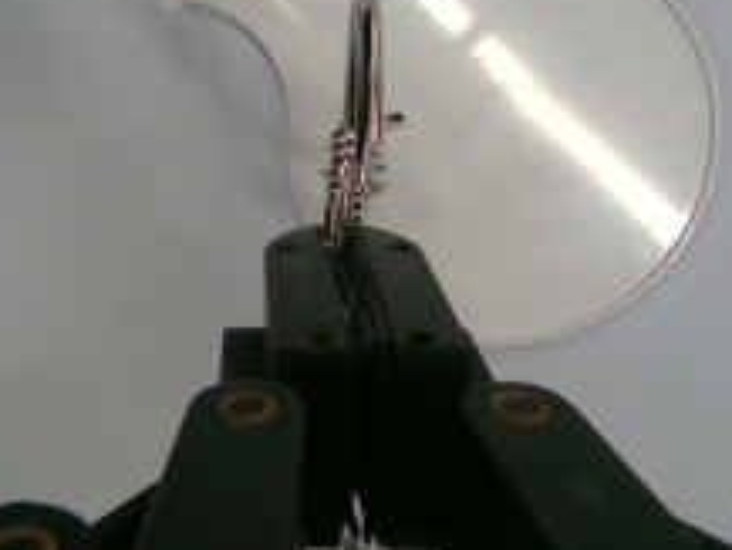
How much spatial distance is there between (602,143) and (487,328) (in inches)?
3.52

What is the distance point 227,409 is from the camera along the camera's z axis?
73mm

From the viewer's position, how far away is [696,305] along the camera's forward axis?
32.3cm

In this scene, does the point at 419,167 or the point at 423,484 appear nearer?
the point at 423,484

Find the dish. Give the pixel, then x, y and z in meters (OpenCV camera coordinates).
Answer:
(558, 160), at (0.078, -0.048, 0.313)

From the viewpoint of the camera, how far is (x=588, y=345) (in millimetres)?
328

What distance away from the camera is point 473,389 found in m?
0.08

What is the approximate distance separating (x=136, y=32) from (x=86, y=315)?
0.13 metres

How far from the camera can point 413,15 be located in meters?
0.31

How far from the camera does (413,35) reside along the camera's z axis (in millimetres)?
308

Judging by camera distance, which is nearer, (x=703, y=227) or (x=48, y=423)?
(x=703, y=227)

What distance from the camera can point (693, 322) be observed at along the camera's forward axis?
32.5 cm

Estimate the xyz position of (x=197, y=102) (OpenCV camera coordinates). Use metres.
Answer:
(-0.075, -0.077, 0.317)

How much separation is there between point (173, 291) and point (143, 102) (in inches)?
3.43

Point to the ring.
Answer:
[362, 96]

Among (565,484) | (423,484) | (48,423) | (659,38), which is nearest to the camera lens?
(565,484)

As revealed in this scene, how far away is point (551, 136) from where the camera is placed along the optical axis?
31.2 cm

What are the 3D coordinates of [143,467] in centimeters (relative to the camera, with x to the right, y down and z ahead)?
(-10.8, 9.3, 34.6)

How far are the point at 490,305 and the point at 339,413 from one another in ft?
0.79
